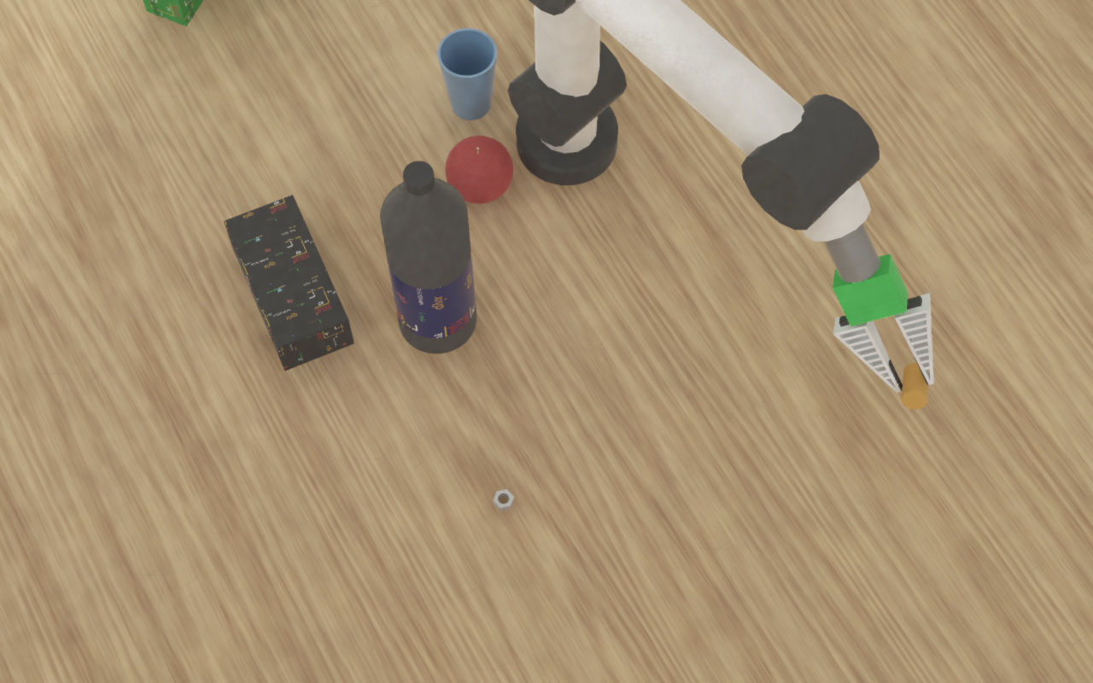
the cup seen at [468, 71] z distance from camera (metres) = 2.2
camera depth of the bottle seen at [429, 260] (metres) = 1.8
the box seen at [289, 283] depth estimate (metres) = 2.0
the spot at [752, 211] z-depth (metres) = 2.1
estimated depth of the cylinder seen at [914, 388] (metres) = 1.9
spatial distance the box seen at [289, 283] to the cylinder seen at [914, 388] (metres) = 0.7
